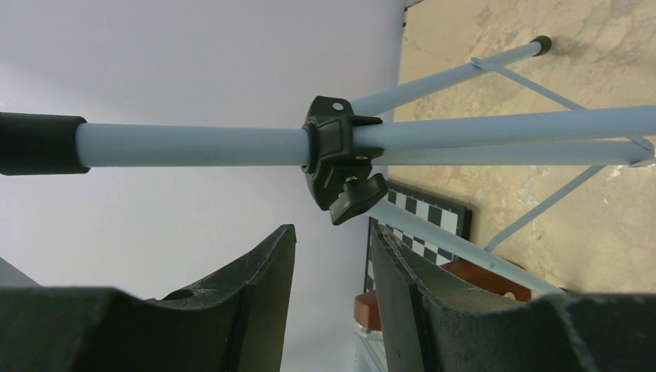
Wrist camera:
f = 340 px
- where's the black clamp knob relative to the fingertips? xyz in cm, axes x right, y up, z backward
= [0.7, 2.6, -1.8]
